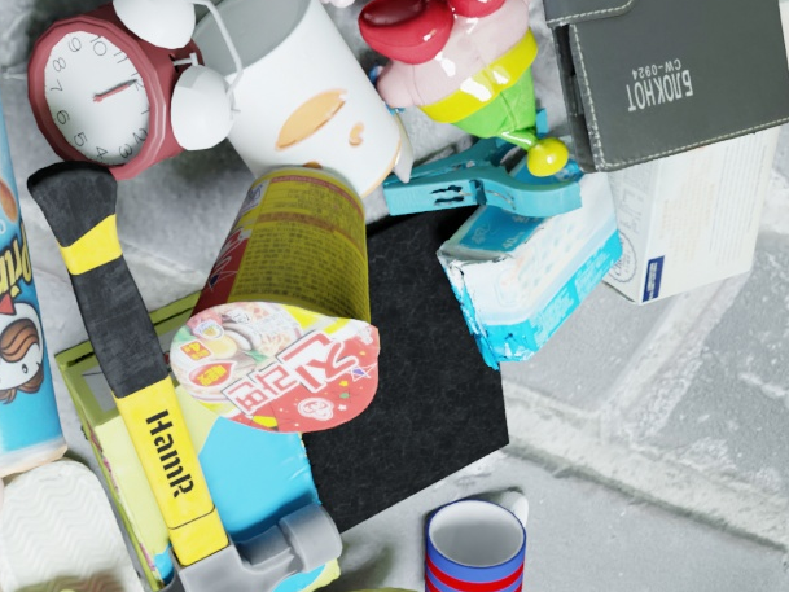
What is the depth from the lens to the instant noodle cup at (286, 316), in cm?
60.7
